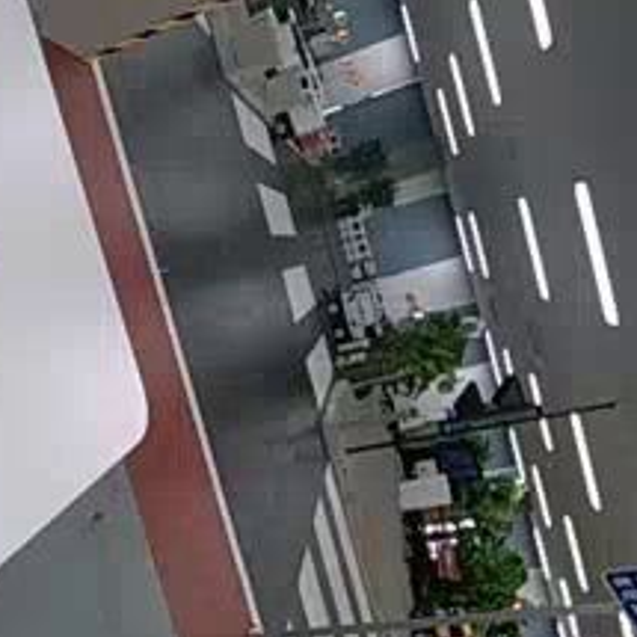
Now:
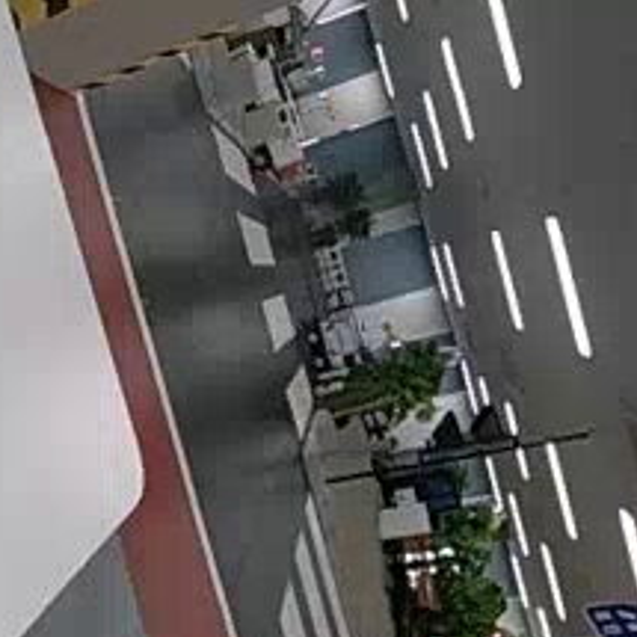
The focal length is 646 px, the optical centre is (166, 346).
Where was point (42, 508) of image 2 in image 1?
[45, 431]
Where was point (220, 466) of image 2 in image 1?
[239, 434]
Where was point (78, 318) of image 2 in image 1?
[82, 257]
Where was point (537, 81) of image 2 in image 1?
[570, 42]
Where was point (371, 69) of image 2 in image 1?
[396, 33]
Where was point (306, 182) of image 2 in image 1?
[329, 150]
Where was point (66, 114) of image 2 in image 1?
[80, 79]
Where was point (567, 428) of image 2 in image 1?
[592, 398]
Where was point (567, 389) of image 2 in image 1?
[593, 359]
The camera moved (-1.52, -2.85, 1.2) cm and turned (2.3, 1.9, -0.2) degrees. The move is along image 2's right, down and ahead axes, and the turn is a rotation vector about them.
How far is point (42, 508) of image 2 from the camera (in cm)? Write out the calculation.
Same point in image 1: (45, 431)
Lens distortion: small
With the camera's turn undone = (45, 431) rotated by (-2.3, -1.9, 0.2) degrees = (22, 458)
Shift in y = 458 - 508 = -50 px
Pixels from centre = 458 - 346 = 112 px
Depth = (focal length * move down - pixels from centre * move ahead) / shift = (646 * (-2.85) - 112 * 1.2) / (-50) = (-1841.1 - 134.4) / (-50) = -1975.5 / (-50) = 39.5 cm
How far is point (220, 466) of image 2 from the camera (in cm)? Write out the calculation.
Same point in image 1: (239, 434)
Lens distortion: small
With the camera's turn undone = (239, 434) rotated by (-2.3, -1.9, 0.2) degrees = (217, 460)
Shift in y = 460 - 466 = -6 px, too small to triangulate
Depth by eye ≈ 378.9 cm
